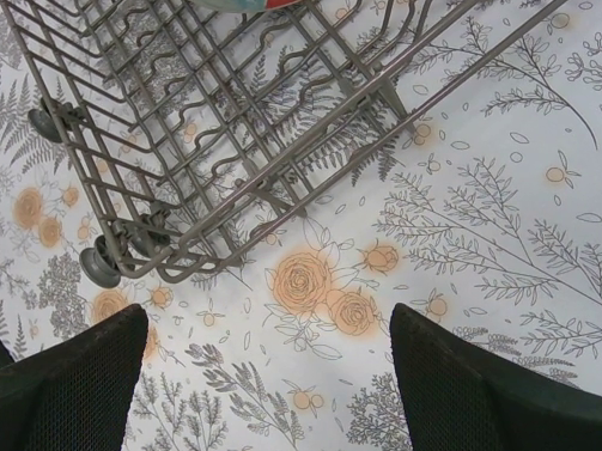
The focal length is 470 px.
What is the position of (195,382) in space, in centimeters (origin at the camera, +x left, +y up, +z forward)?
(7.7, -11.5, 33.5)

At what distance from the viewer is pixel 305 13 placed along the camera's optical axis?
0.346 metres

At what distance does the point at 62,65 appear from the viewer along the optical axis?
0.352 meters

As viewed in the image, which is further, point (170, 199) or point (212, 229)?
point (170, 199)

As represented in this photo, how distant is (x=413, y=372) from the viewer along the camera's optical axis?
12.3cm

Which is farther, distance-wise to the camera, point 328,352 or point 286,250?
point 286,250

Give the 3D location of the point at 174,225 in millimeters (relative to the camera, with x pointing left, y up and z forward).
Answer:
(99, 0, 363)

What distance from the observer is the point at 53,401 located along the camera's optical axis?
8.2 cm

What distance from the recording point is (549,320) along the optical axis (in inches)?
10.19

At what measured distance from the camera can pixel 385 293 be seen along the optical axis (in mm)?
294

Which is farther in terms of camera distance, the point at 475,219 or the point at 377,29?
the point at 377,29

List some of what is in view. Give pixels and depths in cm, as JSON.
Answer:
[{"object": "mat", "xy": [265, 321], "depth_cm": 32.2}, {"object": "rack", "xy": [187, 117], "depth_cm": 37.3}]

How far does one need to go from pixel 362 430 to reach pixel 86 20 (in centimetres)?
41.9

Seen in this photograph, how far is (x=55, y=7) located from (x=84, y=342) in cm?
47.1

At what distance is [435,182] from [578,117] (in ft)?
0.269

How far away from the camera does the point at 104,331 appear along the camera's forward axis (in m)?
0.112

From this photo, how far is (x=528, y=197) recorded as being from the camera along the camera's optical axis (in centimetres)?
27.3

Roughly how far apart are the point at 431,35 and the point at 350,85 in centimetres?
11.2
